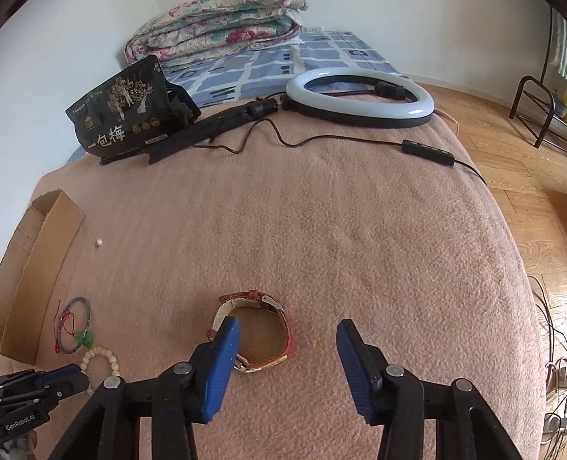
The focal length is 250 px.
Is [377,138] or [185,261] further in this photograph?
[377,138]

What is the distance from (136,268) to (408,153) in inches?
13.18

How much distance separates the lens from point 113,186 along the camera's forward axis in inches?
12.83

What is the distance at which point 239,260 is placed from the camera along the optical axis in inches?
8.09

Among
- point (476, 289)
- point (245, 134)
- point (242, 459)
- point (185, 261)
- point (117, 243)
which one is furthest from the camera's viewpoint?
point (245, 134)

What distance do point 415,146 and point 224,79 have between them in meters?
0.55

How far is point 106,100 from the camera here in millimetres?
279

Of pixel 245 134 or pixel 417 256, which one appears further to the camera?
pixel 245 134

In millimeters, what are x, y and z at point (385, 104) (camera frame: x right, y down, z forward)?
(136, -174, 282)

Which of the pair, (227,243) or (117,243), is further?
(117,243)

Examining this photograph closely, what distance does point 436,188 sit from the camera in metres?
0.22

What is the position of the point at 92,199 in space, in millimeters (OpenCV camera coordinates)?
(-321, -63, 320)

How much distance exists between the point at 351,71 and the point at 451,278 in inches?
18.08

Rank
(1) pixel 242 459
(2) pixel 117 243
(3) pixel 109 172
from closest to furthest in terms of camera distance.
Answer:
(1) pixel 242 459
(2) pixel 117 243
(3) pixel 109 172

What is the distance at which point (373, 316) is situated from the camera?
6.32 inches

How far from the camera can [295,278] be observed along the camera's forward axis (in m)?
0.19

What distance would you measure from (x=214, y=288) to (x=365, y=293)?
0.12 m

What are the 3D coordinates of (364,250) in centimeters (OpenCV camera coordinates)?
(6.7, 1.6, 19.4)

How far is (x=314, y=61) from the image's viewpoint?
0.57m

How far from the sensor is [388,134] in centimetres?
29.0

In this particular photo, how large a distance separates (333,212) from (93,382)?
0.948ft

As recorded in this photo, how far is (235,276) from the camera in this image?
196 millimetres
